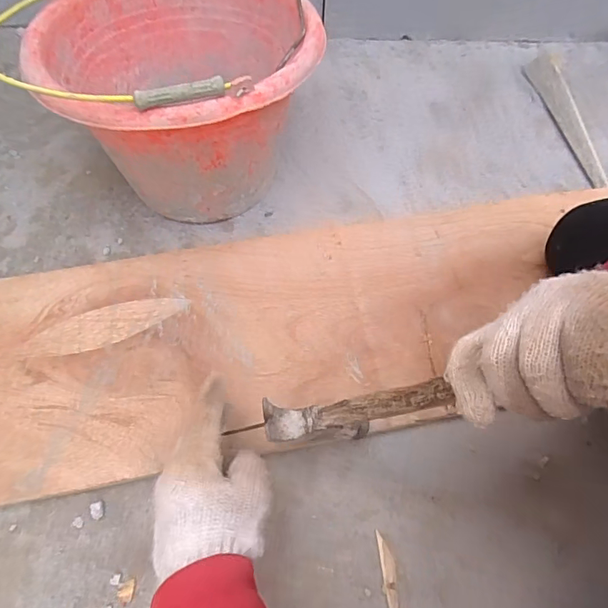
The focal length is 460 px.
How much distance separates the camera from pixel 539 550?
413mm

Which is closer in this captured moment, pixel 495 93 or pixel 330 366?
pixel 330 366

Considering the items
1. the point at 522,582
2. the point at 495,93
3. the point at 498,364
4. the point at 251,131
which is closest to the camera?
the point at 498,364

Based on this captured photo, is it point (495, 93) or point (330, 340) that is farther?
point (495, 93)

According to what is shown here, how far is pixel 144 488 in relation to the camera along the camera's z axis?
432mm

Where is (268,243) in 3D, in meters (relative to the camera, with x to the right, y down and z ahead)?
(-0.042, -0.071, 0.536)

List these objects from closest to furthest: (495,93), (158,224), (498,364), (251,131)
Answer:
(498,364), (251,131), (158,224), (495,93)

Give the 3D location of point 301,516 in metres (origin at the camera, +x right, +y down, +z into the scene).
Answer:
(-0.003, 0.191, 0.422)

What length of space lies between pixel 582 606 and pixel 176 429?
37.9 cm

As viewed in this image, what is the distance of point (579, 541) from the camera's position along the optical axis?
414 mm

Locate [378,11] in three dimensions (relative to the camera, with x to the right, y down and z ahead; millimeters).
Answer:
(121, -477, 742)

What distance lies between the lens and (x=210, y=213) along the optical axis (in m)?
0.553

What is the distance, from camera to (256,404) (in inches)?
17.86

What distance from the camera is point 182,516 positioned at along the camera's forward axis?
29.0 centimetres

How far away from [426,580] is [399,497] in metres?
0.067

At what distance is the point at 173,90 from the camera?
0.375m

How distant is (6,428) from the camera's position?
1.431 ft

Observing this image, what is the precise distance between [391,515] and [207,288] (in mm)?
291

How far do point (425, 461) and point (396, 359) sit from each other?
0.327 ft

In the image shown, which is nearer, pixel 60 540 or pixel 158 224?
pixel 60 540

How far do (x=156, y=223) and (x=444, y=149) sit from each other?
40.6 cm

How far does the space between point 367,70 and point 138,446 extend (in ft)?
2.117

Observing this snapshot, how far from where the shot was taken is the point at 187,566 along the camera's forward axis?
0.879ft
